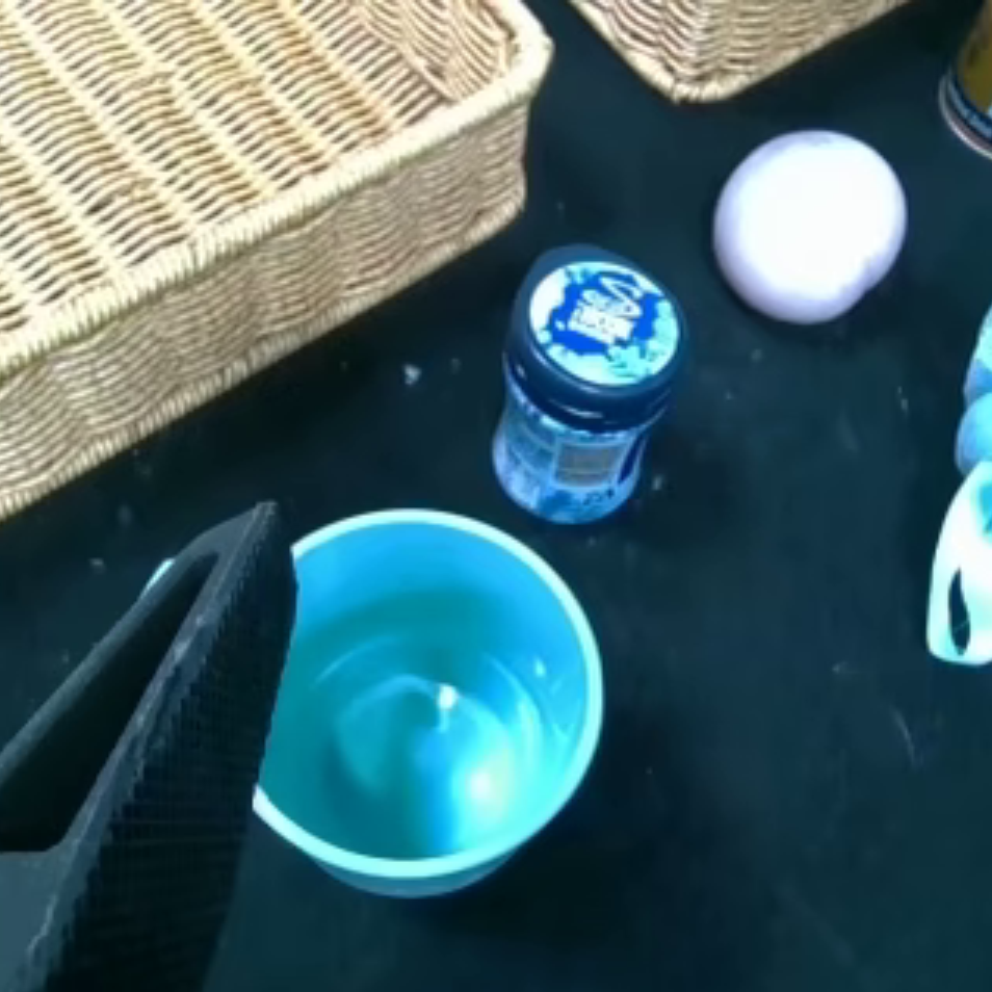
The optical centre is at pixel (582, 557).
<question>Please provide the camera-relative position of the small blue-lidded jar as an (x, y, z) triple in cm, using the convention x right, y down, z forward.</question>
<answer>0.4, -6.2, 26.7</answer>
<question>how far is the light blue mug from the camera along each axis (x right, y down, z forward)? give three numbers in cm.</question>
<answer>-4.2, 4.1, 29.3</answer>
